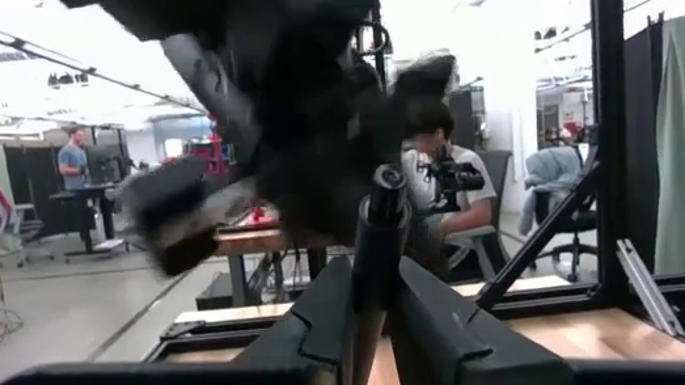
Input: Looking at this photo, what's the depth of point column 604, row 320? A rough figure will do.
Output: Roughly 64 cm from the viewpoint.
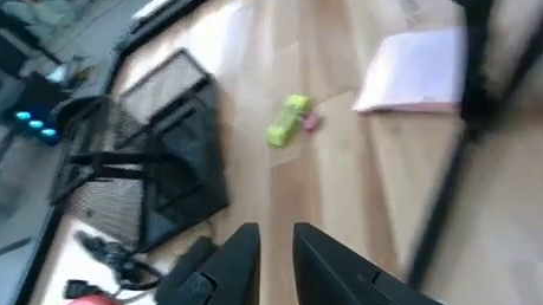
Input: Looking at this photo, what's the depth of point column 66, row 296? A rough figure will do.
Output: Roughly 33 cm from the viewpoint.
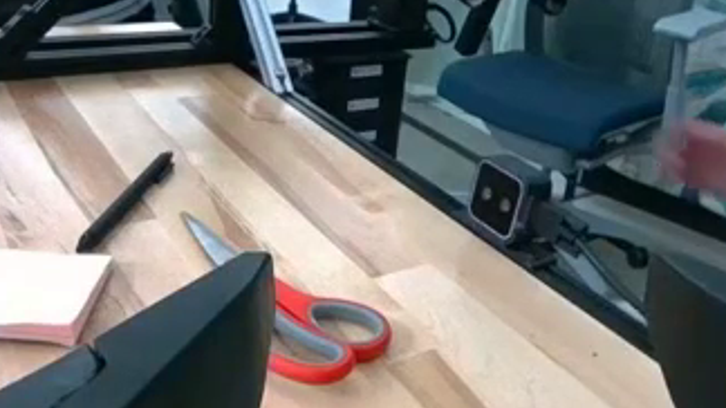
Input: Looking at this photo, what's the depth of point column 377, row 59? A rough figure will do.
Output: Roughly 88 cm from the viewpoint.
